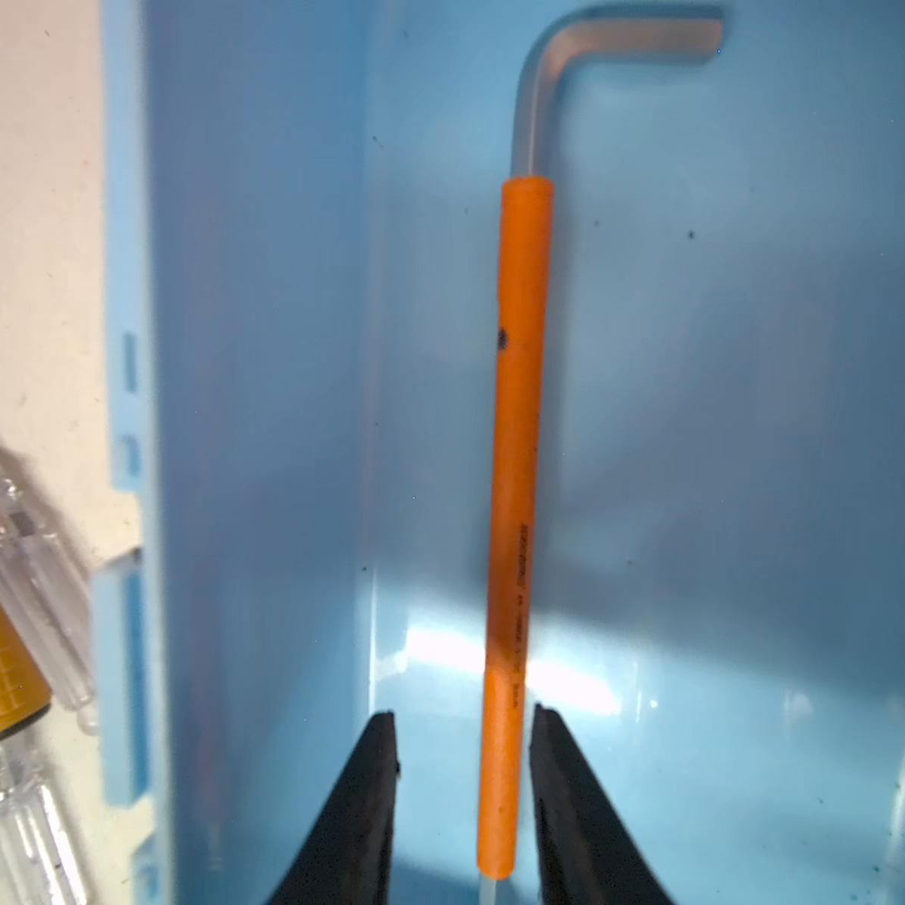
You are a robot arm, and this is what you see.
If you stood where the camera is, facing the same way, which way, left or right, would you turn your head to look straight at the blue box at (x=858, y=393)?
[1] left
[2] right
[2]
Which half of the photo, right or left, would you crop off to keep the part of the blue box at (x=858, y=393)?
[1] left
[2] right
[1]
